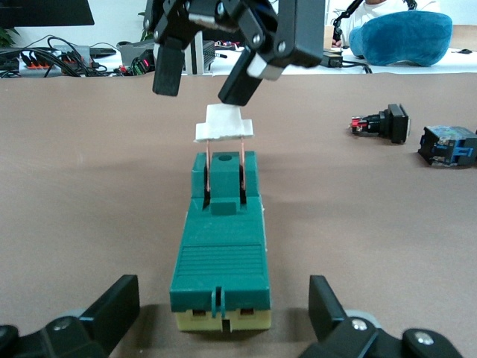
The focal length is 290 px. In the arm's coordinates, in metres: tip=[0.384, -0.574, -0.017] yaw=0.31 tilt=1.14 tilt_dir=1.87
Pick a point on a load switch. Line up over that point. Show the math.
Load switch: pixel (220, 246)
Spot straight below the gripper: (222, 291)
Offset right in the picture ~ 0.000 m
Offset up in the picture ~ -0.005 m, after correcting for the viewing angle (in raw pixels, the point is above the landing spot)
Picture right, in the arm's axes = (cos(yaw), sin(yaw)) = (cos(0.31), sin(0.31)) = (0.952, 0.305)
Picture up, in the arm's axes = (-sin(yaw), cos(yaw)) = (-0.305, 0.952)
Move = offset right * picture right + offset up * picture up = 0.000 * (0.952, 0.305) + (-0.005) * (-0.305, 0.952) = (0.002, -0.005) m
Goal = tip + move = (0.384, -0.574) + (0.002, -0.005) = (0.386, -0.579) m
Distance to move = sqrt(0.002**2 + (-0.005)**2) = 0.005 m
Lined up before the move (within 0.02 m)? 0.005 < 0.02, so yes
